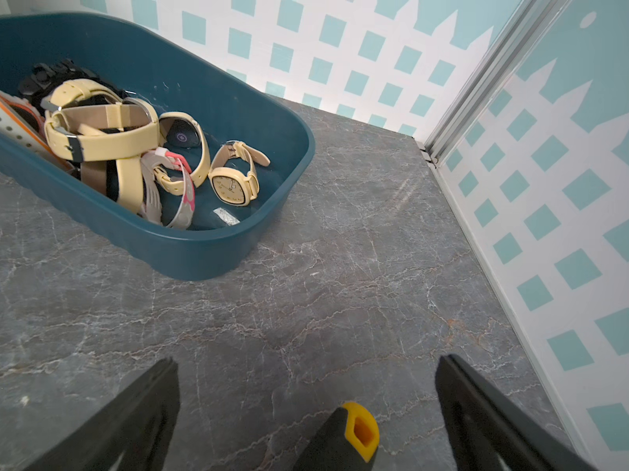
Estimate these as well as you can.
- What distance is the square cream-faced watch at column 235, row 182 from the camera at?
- 21.1 cm
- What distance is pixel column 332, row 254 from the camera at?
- 23.9 cm
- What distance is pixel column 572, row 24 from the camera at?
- 32.1 cm
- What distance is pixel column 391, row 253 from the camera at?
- 26.5 cm
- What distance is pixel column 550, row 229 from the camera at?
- 31.4 cm
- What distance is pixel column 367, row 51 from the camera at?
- 38.8 cm
